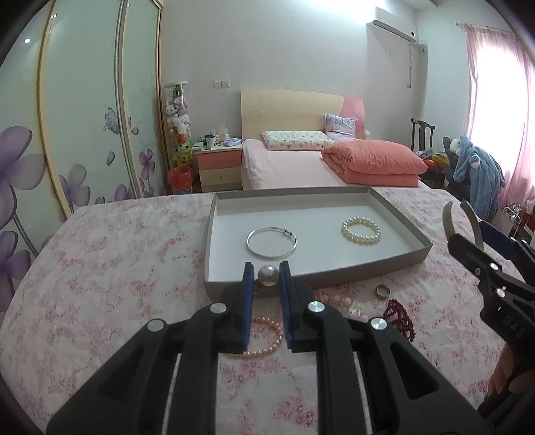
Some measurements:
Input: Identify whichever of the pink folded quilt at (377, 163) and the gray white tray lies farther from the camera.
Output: the pink folded quilt
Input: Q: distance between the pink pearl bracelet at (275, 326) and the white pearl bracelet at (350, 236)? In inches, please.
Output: 7.4 in
